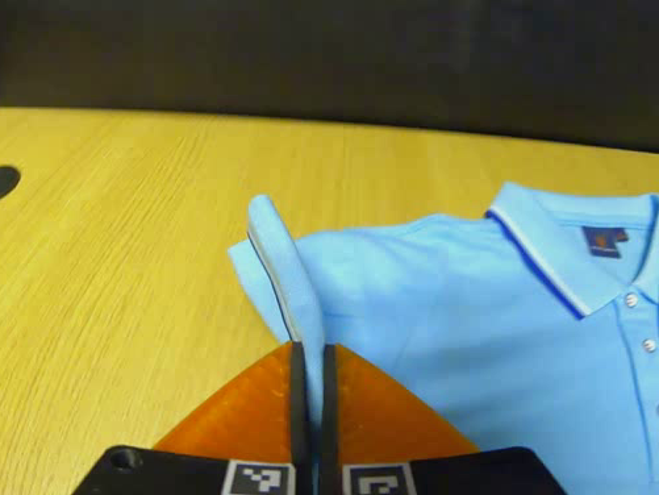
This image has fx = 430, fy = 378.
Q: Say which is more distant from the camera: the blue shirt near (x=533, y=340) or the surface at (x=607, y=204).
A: The surface at (x=607, y=204).
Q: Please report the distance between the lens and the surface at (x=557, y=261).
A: 22.2 centimeters.
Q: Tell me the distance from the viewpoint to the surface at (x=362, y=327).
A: 19.0 centimeters.
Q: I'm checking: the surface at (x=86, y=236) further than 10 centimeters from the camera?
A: Yes.
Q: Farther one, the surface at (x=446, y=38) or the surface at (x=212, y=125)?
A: The surface at (x=212, y=125).
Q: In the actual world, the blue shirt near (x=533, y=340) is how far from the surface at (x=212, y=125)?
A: 27.0 centimeters.
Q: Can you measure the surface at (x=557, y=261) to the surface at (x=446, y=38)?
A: 18.9 centimeters.
